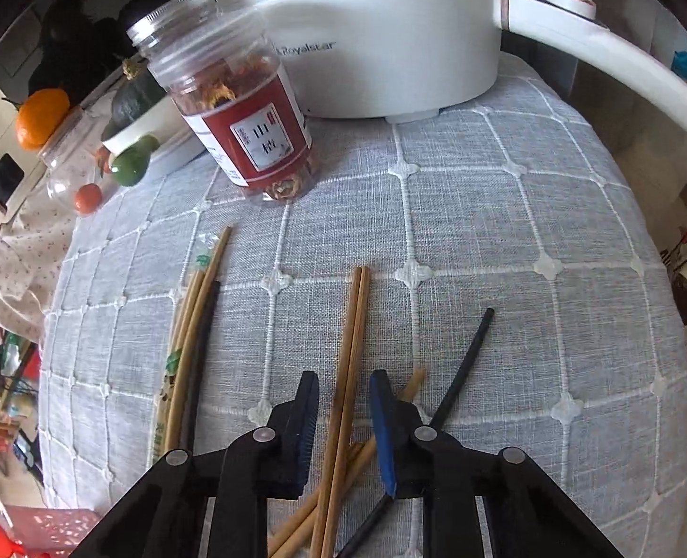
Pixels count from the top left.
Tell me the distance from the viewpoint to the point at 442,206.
Around 5.9 in.
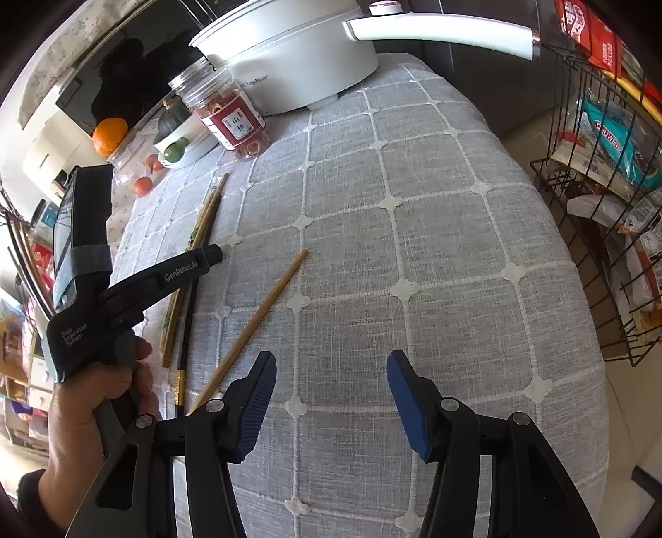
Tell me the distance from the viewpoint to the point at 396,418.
Around 4.8 in.
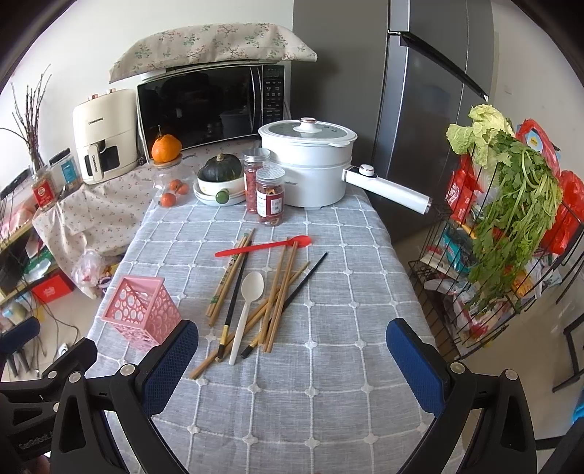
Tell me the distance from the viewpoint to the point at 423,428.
Around 7.5 in.
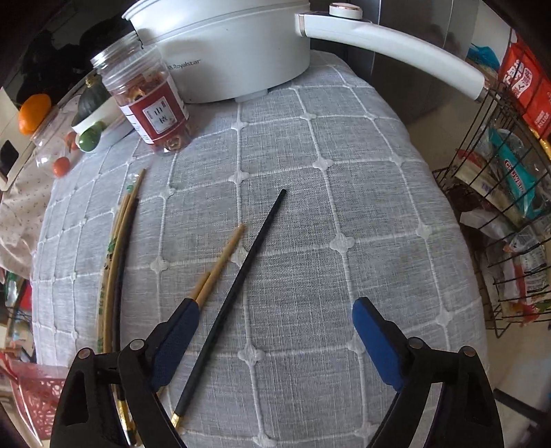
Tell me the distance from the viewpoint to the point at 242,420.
Around 4.2 in.
